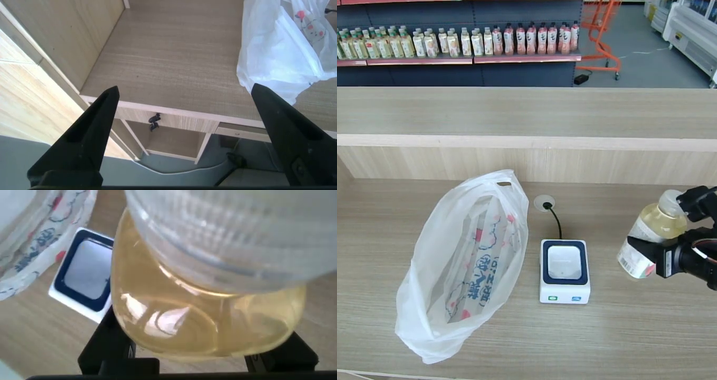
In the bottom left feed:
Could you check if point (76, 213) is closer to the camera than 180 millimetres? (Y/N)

N

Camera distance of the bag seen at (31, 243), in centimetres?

32.6

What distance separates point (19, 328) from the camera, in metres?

0.280

